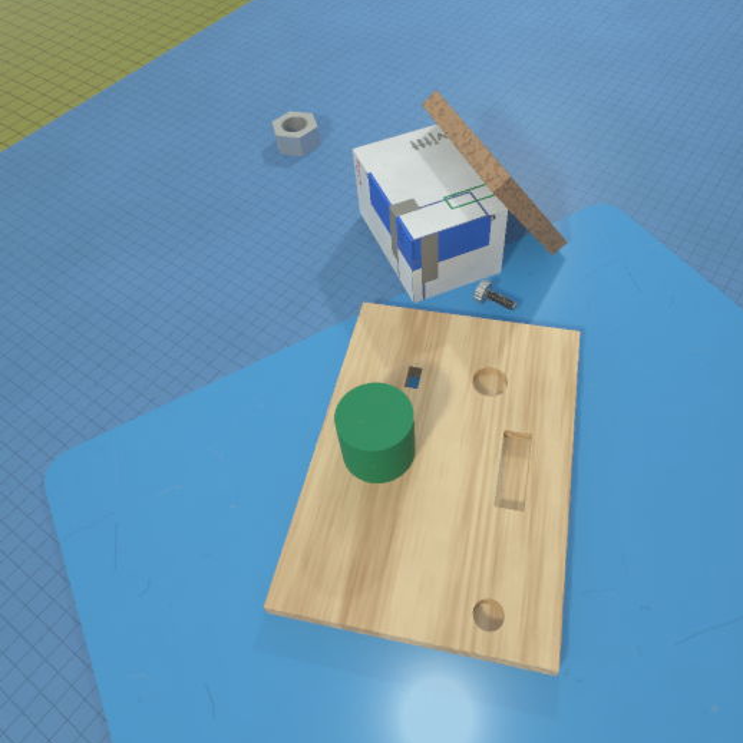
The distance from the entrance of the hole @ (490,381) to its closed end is 0.007 meters.
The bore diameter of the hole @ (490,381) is 0.019 meters.
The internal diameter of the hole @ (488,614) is 0.014 meters.
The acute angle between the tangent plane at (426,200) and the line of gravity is 90°.
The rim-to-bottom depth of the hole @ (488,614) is 0.008 meters.
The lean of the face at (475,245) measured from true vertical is 0°.
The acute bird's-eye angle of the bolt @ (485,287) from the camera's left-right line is 37°.
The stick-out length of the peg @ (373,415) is 0.034 meters.
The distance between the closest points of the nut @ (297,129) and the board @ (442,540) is 0.170 meters.
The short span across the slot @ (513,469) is 0.014 meters.
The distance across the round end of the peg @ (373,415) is 0.037 meters.
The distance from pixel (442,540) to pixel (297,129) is 0.352 meters.
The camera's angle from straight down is 35°.
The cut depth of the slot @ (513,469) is 0.007 meters.
